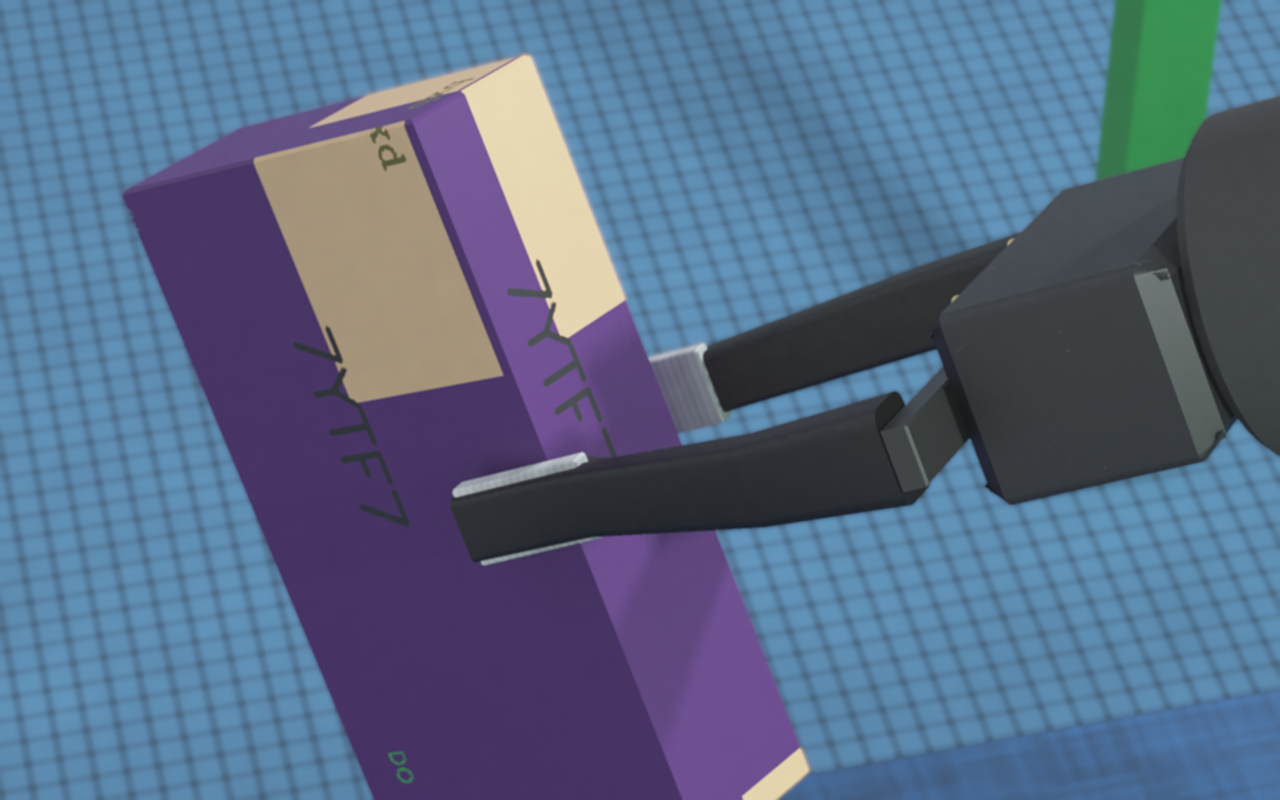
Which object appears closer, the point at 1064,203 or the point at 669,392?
the point at 1064,203

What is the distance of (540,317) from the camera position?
2.814ft

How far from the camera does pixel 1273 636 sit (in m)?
2.291

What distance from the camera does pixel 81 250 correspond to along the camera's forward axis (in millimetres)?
2512

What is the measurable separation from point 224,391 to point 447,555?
0.063 m

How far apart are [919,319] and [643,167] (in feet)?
5.530

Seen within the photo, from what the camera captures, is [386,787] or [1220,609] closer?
[386,787]

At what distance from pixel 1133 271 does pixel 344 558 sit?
209 mm

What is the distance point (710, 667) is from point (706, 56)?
5.862 feet

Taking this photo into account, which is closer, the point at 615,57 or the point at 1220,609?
the point at 1220,609

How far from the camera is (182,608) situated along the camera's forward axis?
230.0 cm

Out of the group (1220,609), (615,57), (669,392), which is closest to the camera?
(669,392)

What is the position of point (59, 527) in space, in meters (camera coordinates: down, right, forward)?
(0.072, -0.326, 2.345)

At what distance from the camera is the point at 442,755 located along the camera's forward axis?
909mm

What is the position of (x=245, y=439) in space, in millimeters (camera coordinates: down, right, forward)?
(9, -85, 905)

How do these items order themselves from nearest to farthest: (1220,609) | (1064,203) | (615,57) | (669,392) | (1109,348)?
(1109,348)
(1064,203)
(669,392)
(1220,609)
(615,57)

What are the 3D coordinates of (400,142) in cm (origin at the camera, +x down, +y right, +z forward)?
(-5.2, -4.8, 84.1)

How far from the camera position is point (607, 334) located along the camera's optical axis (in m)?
0.872

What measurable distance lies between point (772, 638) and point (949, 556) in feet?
0.389

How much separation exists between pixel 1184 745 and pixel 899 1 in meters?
1.586

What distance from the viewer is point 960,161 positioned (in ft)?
8.452

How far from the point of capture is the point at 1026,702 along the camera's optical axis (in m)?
2.255

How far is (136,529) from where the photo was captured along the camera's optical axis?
2.344 metres
